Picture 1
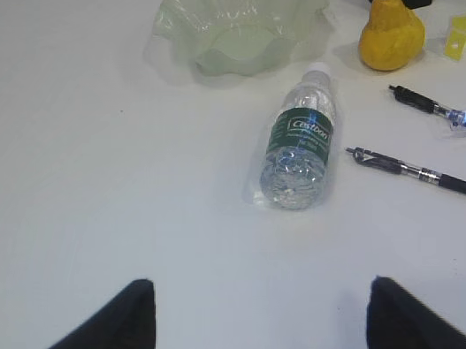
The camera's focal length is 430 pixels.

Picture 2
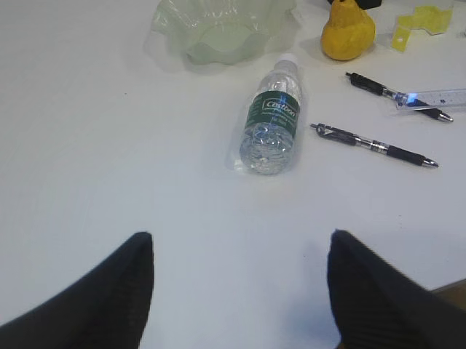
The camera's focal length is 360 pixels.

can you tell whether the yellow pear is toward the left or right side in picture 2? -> right
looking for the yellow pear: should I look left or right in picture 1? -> right
